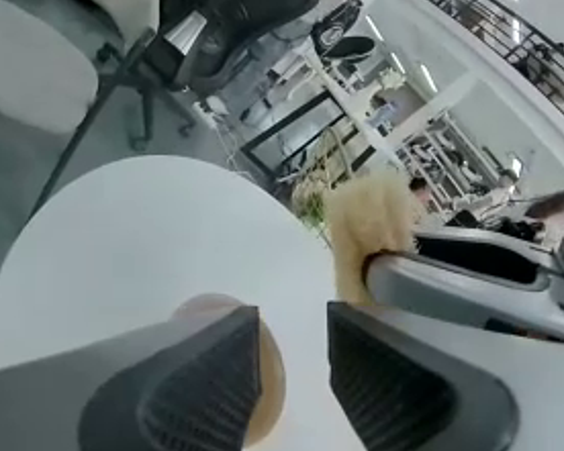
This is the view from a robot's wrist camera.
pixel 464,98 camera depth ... 411 cm
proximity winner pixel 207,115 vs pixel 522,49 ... pixel 207,115
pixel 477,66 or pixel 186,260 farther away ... pixel 477,66
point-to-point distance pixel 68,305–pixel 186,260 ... 13 cm
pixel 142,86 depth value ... 127 cm
